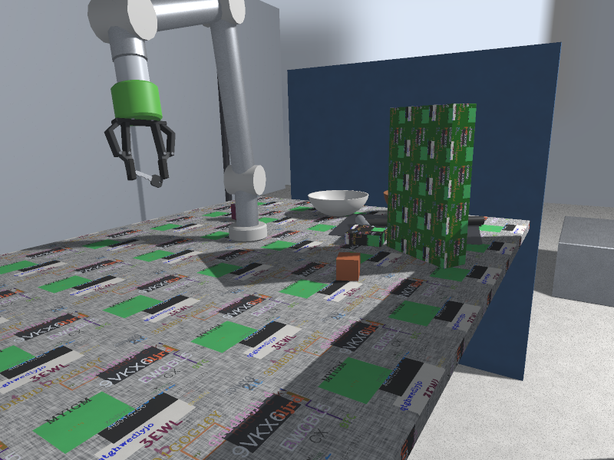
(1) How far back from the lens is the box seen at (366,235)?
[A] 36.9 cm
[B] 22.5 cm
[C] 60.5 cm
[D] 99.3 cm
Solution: [D] 99.3 cm
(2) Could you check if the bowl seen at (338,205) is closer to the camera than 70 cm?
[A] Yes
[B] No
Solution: [B] No
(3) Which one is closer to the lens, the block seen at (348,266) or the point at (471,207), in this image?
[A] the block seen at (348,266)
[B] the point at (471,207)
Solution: [A] the block seen at (348,266)
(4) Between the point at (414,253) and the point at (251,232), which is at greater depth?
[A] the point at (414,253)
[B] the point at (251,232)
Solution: [B] the point at (251,232)
